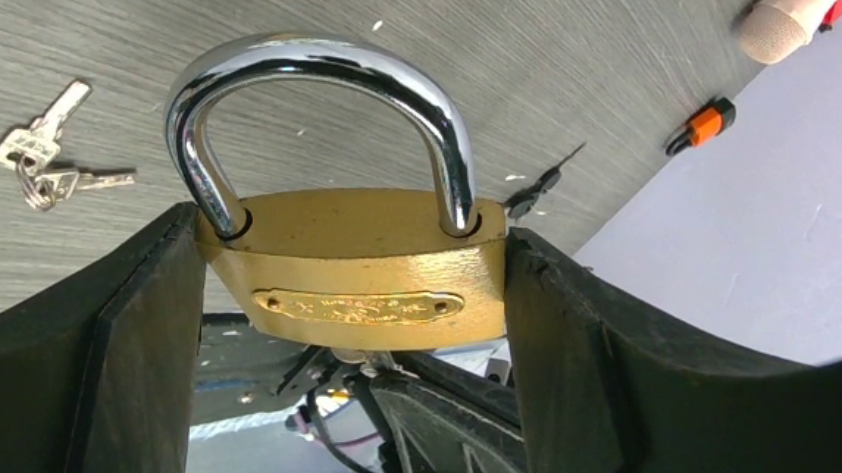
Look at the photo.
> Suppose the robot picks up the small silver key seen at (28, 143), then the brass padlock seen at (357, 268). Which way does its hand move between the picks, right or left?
right
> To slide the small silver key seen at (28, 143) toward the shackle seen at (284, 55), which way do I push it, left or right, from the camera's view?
right
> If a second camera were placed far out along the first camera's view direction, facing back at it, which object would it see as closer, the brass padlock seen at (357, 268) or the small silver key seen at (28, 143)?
the small silver key
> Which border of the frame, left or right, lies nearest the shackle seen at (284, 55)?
left
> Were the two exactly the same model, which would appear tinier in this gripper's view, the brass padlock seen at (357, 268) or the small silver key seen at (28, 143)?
the small silver key
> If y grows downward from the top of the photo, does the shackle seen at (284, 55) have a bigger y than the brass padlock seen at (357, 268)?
no
